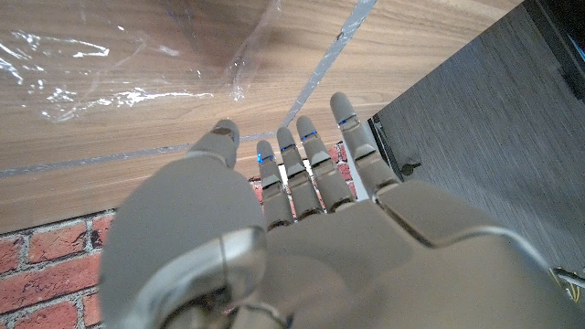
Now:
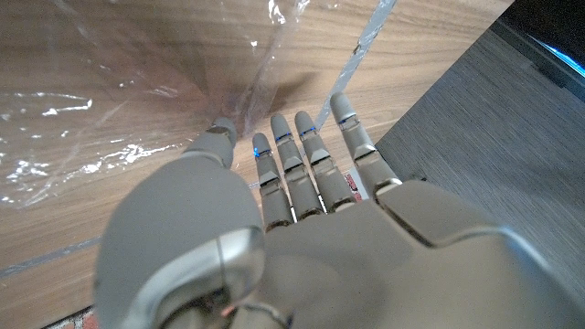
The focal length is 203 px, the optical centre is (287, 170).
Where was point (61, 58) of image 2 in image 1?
[89, 17]
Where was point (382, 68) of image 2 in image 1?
[368, 54]
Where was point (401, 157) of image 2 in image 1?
[403, 139]
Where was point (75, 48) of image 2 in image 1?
[99, 12]
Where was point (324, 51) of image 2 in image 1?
[307, 34]
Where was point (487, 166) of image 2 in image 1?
[480, 164]
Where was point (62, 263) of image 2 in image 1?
[79, 171]
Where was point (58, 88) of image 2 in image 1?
[85, 38]
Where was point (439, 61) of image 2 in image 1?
[430, 55]
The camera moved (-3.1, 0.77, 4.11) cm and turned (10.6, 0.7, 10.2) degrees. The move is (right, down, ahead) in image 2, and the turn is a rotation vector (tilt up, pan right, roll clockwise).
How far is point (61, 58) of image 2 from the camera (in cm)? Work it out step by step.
Match in image 1: (89, 17)
Lens distortion: small, but non-square pixels can throw off triangulation
Depth ~ 9.0 cm
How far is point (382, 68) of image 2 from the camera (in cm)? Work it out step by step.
Match in image 1: (368, 54)
Lens distortion: small, but non-square pixels can throw off triangulation
Depth ~ 22.4 cm
